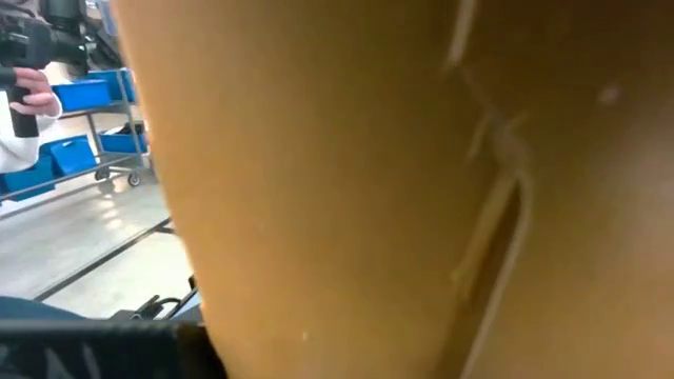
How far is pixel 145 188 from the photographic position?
345.6 centimetres

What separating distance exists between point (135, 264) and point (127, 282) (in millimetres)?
195

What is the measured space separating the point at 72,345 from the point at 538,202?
5.8 cm

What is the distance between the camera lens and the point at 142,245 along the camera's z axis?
247.7 cm

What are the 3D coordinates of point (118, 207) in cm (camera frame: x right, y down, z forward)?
(-199.6, 15.4, 306.1)

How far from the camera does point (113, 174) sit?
3.720 metres

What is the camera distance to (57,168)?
9.515ft

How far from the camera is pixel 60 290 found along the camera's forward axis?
2059 mm

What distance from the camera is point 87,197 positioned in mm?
3308

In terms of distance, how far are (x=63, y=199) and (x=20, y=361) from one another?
4.181 meters

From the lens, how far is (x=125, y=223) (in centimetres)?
278.4

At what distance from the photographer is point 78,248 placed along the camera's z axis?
245.8 cm

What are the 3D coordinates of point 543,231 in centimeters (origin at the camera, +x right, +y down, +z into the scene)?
(2.9, 0.6, 4.8)

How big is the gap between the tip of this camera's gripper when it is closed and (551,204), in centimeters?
6.7

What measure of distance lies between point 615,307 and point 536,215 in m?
0.016

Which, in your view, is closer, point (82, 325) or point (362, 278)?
point (82, 325)

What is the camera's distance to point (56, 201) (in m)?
3.250

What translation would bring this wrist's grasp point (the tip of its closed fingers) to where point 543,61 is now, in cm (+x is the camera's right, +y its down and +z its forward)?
(1.6, -3.5, -6.5)

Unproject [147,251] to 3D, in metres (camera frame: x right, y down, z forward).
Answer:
(-1.352, 0.427, 2.398)

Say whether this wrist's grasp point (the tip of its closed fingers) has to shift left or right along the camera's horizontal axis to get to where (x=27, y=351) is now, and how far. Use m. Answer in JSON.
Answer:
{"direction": "left", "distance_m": 0.043}

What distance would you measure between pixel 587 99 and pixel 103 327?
62 millimetres
